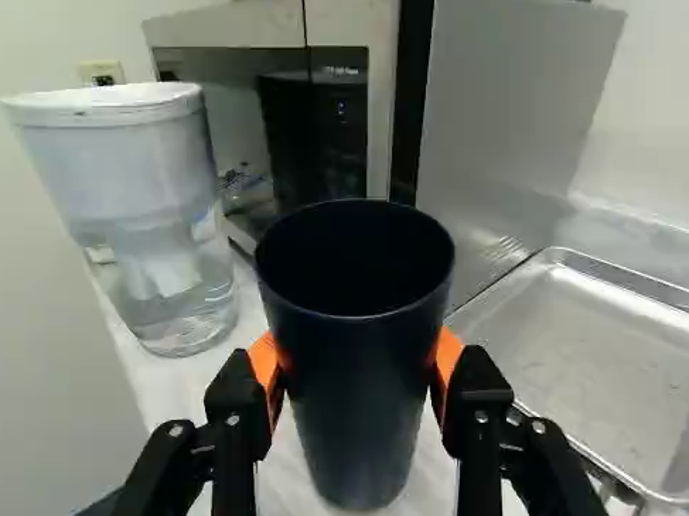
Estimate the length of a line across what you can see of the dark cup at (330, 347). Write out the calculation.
Actual span: about 6.1 cm
Edge pixels: (273, 337), (430, 367)
Span in pixels = sqrt((430 - 273)^2 + (367 - 337)^2) = 160 px
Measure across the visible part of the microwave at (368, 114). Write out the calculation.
Actual span: about 60.6 cm
Edge pixels: (153, 59), (575, 167)
Span in pixels = sqrt((575 - 153)^2 + (167 - 59)^2) = 436 px
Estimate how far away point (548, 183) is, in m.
0.416
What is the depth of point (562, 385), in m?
0.333
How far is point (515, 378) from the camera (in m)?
0.339
